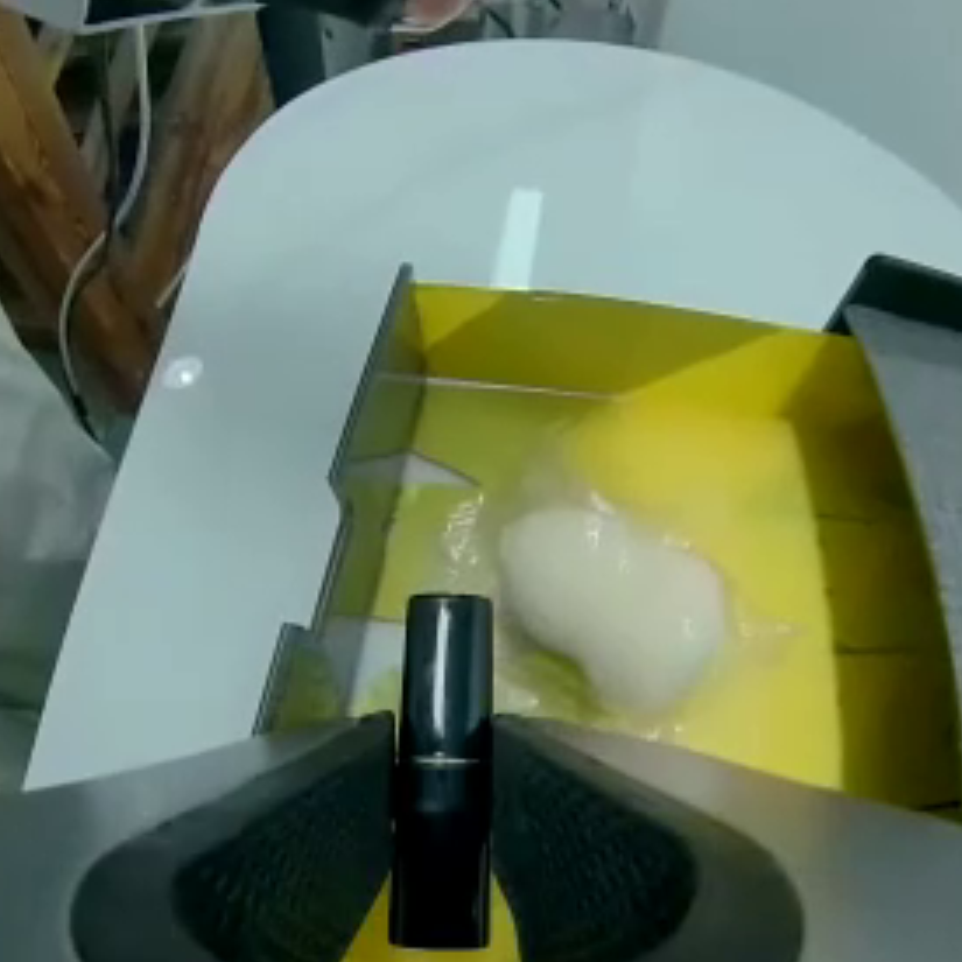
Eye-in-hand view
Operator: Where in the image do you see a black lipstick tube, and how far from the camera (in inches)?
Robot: 446,673, 5 inches
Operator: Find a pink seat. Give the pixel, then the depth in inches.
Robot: This image doesn't seem to have a pink seat in it.
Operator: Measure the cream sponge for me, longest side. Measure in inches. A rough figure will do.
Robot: The real-world length of the cream sponge comes to approximately 2 inches.
